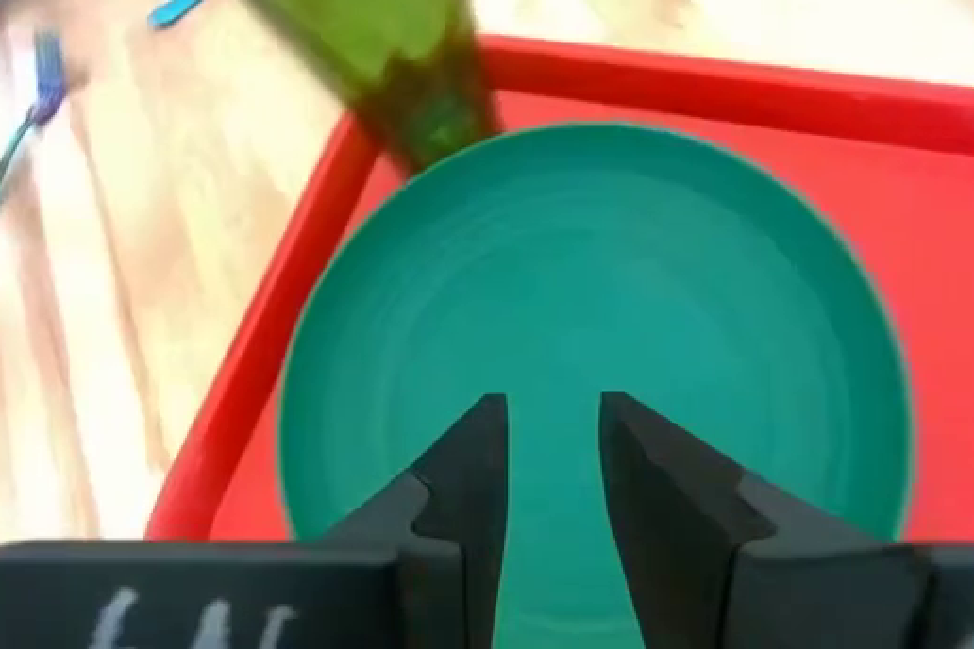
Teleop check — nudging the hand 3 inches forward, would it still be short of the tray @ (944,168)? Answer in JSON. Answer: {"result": true}
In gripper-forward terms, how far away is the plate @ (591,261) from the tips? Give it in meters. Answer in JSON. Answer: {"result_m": 0.185}
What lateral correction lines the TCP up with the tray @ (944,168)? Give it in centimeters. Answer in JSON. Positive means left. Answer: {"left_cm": -19.3}
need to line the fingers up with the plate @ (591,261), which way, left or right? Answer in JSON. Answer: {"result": "right"}
